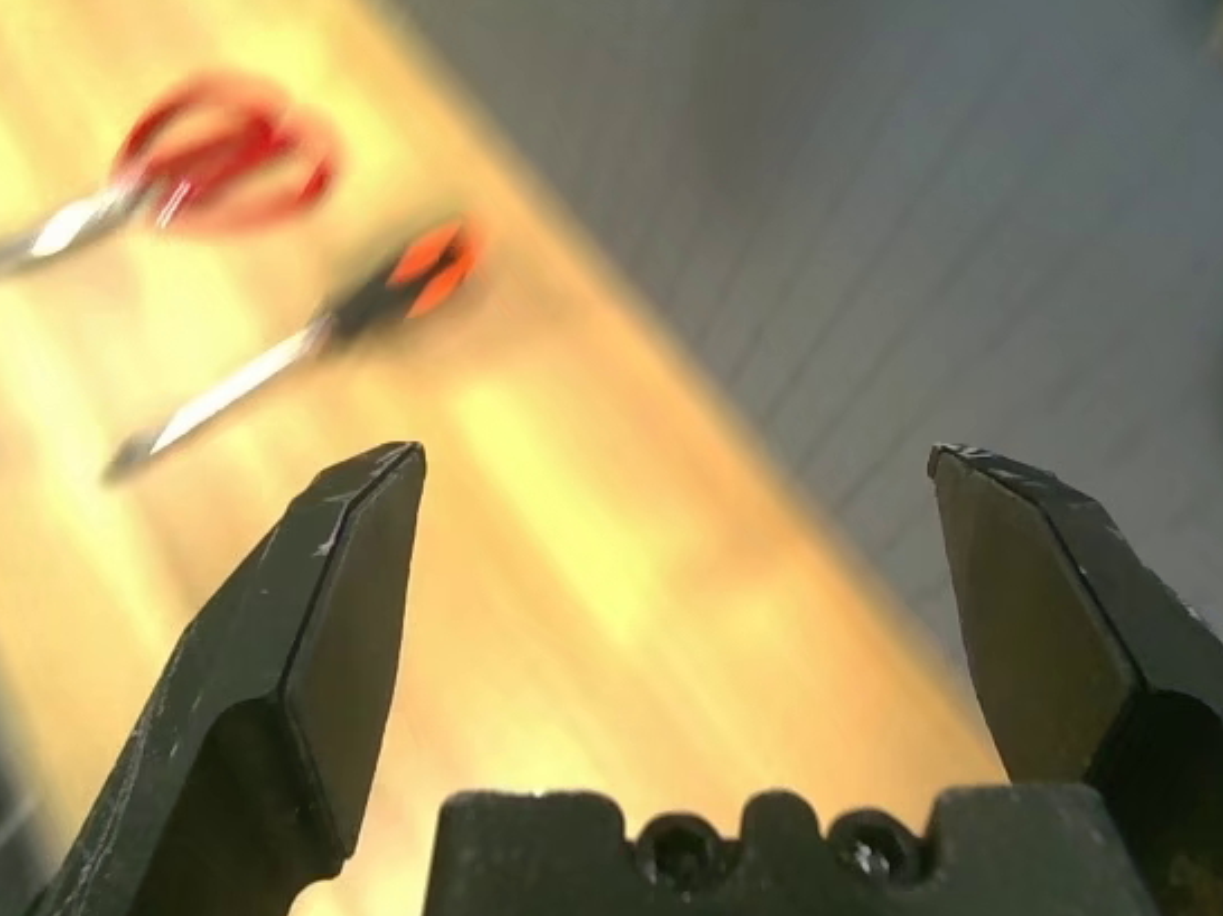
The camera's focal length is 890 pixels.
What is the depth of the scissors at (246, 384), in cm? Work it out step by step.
True span: about 18.6 cm
Edge pixels: (106, 474), (479, 237)
Span in pixels = sqrt((479 - 106)^2 + (474 - 237)^2) = 442 px
Depth = focal length * true span / span in pixels = 890 * 18.6 / 442 = 37.5 cm
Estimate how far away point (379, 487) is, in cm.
10.8
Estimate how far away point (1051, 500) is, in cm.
10.1
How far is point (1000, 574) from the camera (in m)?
0.106
